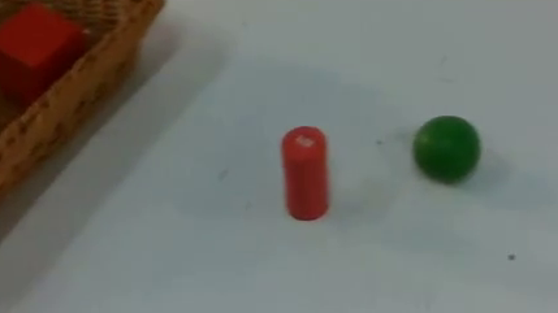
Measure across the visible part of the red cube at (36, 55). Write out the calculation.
Real size ≈ 5.8 cm
Opposite edges: (5, 22), (58, 78)
Apparent size = √((58 - 5)² + (78 - 22)²) = 77 px
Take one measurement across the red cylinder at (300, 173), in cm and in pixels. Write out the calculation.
Real size ≈ 2.6 cm
Opposite edges: (285, 175), (327, 172)
Apparent size = √((327 - 285)² + (175 - 172)²) = 42 px
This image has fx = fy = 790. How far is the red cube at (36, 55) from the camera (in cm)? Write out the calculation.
Distance = focal length × real size / apparent size = 790 × 5.8 / 77 = 59.5 cm
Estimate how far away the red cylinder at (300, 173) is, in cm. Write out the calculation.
Distance = focal length × real size / apparent size = 790 × 2.6 / 42 = 48.9 cm
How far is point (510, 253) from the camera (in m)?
0.497
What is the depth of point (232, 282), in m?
0.495
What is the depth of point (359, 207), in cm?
53.0
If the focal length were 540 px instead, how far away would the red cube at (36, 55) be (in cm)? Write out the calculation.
Distance = focal length × real size / apparent size = 540 × 5.8 / 77 = 40.7 cm
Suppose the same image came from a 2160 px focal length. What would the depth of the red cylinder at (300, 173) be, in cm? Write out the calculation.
Distance = focal length × real size / apparent size = 2160 × 2.6 / 42 = 133.7 cm
